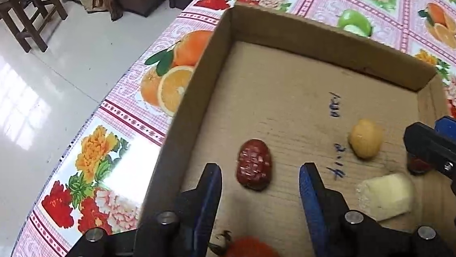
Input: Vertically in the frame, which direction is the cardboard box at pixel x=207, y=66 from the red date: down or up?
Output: up
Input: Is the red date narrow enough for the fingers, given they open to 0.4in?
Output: no
